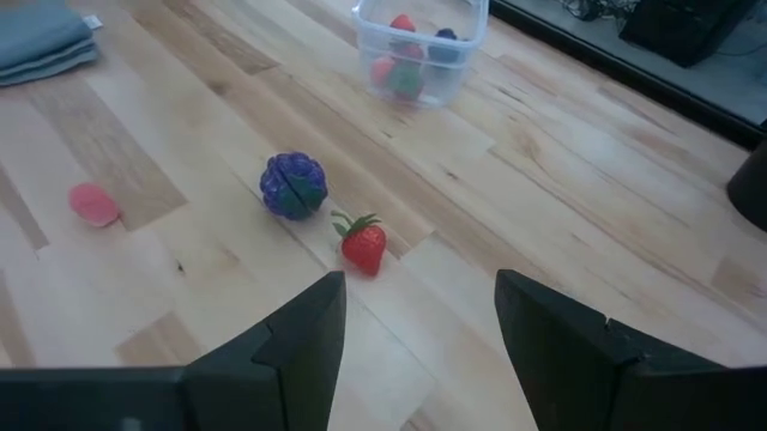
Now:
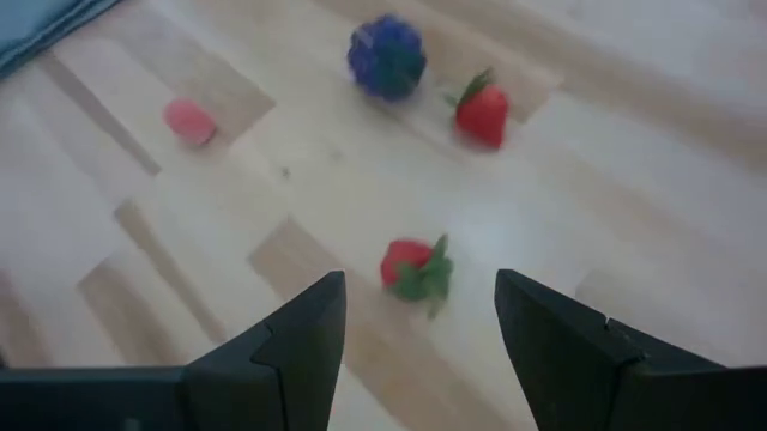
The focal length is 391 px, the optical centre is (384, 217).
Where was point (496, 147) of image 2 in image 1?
[373, 276]
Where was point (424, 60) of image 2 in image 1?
[325, 193]
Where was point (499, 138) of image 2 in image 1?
[376, 268]
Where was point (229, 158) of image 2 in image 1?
[126, 245]
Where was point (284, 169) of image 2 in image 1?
[179, 265]
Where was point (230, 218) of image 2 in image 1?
[110, 305]
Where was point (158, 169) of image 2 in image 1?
[45, 244]
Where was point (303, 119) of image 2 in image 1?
[209, 221]
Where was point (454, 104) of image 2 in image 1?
[343, 234]
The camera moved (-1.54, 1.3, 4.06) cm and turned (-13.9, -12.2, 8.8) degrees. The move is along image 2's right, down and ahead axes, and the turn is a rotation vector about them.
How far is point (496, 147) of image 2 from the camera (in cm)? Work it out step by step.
In image 1: (373, 276)
Lens distortion: small
With the camera's turn undone = (373, 276) rotated by (13.9, 12.2, -8.8) degrees = (459, 175)
Parallax in x = 459 − 496 = -37 px
Pixels from centre = 459 − 384 = 75 px
Depth = (focal length × move right − pixels from centre × move ahead) / parallax = (391 × (-1.54) − 75 × 4.06) / (-37) = (-602.14 − 304.5) / (-37) = -906.64 / (-37) = 24.5 cm
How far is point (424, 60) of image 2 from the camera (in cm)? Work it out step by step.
In image 1: (325, 193)
Lens distortion: small
With the camera's turn undone = (325, 193) rotated by (13.9, 12.2, -8.8) degrees = (397, 99)
Parallax in y = 99 − 60 = 39 px
Pixels from centre = 99 − 217 = -118 px
Depth = (focal length × move down − pixels from centre × move ahead) / parallax = (391 × 1.3 − (-118) × 4.06) / 39 = (508.3 − (-479.08)) / 39 = 987.38 / 39 = 25.3 cm
